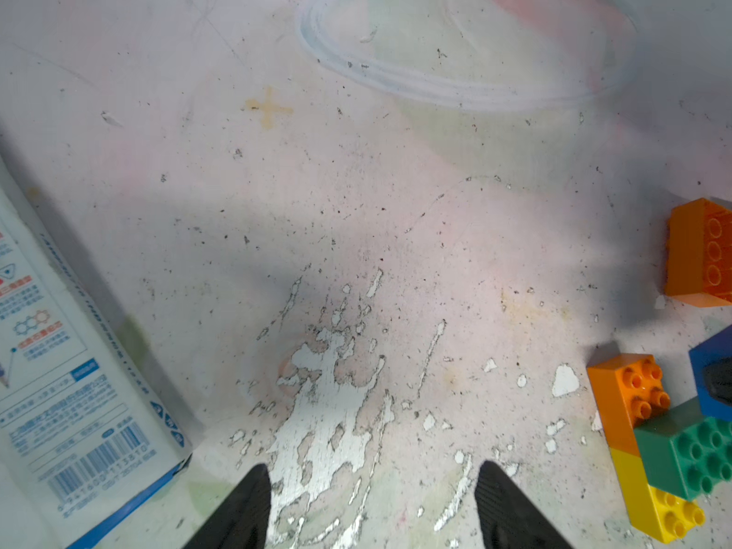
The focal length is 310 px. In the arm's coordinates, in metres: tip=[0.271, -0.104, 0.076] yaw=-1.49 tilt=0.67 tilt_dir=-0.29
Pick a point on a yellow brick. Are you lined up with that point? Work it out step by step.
Yellow brick: at (664, 517)
Spot straight below the gripper: (338, 414)
Error right in the image ≈ 0.186 m
Error up in the image ≈ -0.058 m
Image right, in the arm's axes = (cos(yaw), sin(yaw)) = (cos(-1.49), sin(-1.49)) = (0.081, -0.997)
Image up, in the arm's axes = (-sin(yaw), cos(yaw)) = (0.997, 0.081)
Move = error right × image right + error up × image up = 0.186 × (0.081, -0.997) + (-0.058) × (0.997, 0.081) = (-0.043, -0.190) m
Target = tip + move = (0.271, -0.104) + (-0.043, -0.190) = (0.228, -0.294) m
Distance to move = √((-0.043)² + (-0.190)²) = 0.195 m
Lined up (within 0.02 m)? 0.195 ≥ 0.02, so no
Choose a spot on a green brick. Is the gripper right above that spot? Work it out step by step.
Green brick: at (695, 449)
Spot straight below the gripper: (338, 414)
Error right in the image ≈ 0.178 m
Error up in the image ≈ -0.016 m
Image right, in the arm's axes = (cos(yaw), sin(yaw)) = (cos(-1.49), sin(-1.49)) = (0.081, -0.997)
Image up, in the arm's axes = (-sin(yaw), cos(yaw)) = (0.997, 0.081)
Move = error right × image right + error up × image up = 0.178 × (0.081, -0.997) + (-0.016) × (0.997, 0.081) = (-0.002, -0.179) m
Target = tip + move = (0.271, -0.104) + (-0.002, -0.179) = (0.269, -0.283) m
Distance to move = √((-0.002)² + (-0.179)²) = 0.179 m
Lined up (within 0.02 m)? 0.179 ≥ 0.02, so no
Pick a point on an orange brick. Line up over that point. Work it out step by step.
Orange brick: at (627, 379)
Spot straight below the gripper: (338, 414)
Error right in the image ≈ 0.164 m
Error up in the image ≈ 0.015 m
Image right, in the arm's axes = (cos(yaw), sin(yaw)) = (cos(-1.49), sin(-1.49)) = (0.081, -0.997)
Image up, in the arm's axes = (-sin(yaw), cos(yaw)) = (0.997, 0.081)
Move = error right × image right + error up × image up = 0.164 × (0.081, -0.997) + 0.015 × (0.997, 0.081) = (0.028, -0.162) m
Target = tip + move = (0.271, -0.104) + (0.028, -0.162) = (0.299, -0.266) m
Distance to move = √(0.028² + (-0.162)²) = 0.164 m
Lined up already (within 0.02 m)? 0.164 ≥ 0.02, so no
